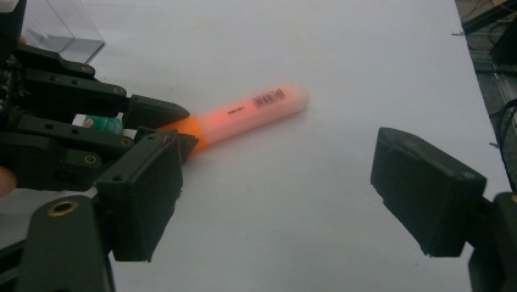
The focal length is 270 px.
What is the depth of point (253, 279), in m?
0.14
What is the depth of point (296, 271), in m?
0.14
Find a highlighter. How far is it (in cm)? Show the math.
Pixel: (256, 108)
Opposite edges: (192, 135), (305, 91)
Size in pixels = √((305 - 192)² + (135 - 91)²) = 121 px
True size ≈ 8.7 cm
Depth = focal length · true size / size in pixels = 270 · 8.7 / 121 = 19.4 cm
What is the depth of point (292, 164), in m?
0.18
